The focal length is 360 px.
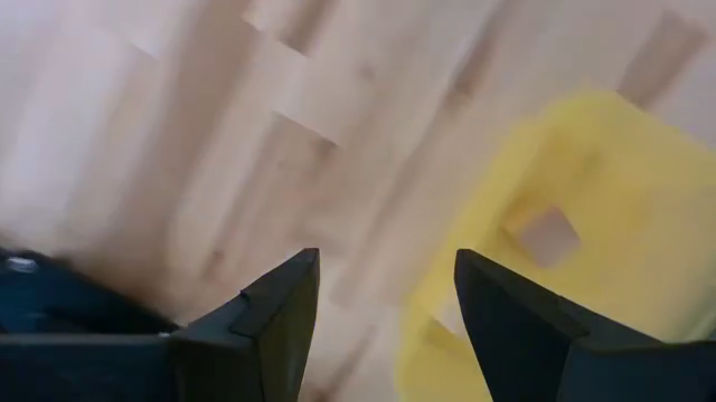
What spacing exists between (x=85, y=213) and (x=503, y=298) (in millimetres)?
279

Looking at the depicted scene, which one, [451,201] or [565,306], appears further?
[451,201]

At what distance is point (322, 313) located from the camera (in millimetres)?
257

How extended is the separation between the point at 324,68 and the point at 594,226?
0.678 ft

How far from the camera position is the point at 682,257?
244 millimetres

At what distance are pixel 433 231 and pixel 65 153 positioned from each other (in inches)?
9.98

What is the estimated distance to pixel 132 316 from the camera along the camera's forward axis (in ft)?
0.801

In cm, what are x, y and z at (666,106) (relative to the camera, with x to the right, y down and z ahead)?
(19.5, -6.2, 22.9)

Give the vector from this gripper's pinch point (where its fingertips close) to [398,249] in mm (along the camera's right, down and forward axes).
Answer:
(16, 12, 139)

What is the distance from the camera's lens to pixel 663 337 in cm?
25.3

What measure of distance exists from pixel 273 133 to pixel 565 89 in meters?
0.189

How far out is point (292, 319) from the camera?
0.244 feet

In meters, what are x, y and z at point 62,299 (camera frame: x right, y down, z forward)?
(-0.196, 0.063, 0.235)

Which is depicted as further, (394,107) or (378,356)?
(378,356)

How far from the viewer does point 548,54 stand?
8.88 inches

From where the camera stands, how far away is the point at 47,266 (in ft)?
0.773

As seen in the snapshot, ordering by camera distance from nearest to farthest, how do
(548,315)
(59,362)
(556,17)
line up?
(59,362), (548,315), (556,17)

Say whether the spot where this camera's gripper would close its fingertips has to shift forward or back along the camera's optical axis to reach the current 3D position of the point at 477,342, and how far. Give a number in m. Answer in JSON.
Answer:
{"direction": "back", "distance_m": 0.018}

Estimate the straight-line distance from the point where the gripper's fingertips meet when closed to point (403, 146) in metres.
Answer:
0.141

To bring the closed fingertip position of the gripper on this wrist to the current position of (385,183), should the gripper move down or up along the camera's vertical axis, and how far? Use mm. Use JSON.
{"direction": "up", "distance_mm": 33}

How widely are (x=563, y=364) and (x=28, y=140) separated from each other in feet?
1.053

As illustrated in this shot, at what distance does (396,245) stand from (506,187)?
3.24 inches

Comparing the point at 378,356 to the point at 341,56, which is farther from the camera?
the point at 378,356

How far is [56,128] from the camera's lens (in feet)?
0.783

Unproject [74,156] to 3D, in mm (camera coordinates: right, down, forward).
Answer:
(-193, -32, 242)

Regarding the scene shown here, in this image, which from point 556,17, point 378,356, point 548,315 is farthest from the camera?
point 378,356

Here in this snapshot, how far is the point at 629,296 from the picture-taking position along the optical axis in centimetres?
24.9
